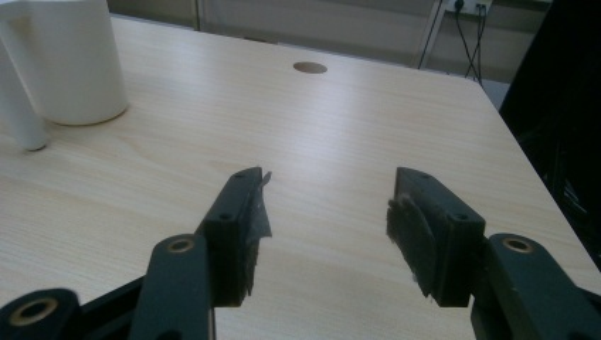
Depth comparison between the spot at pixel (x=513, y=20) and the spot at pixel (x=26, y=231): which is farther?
spot at pixel (x=513, y=20)

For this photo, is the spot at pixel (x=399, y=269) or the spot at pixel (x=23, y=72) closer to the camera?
spot at pixel (x=399, y=269)

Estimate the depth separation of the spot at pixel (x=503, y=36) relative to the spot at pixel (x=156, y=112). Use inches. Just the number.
44.9

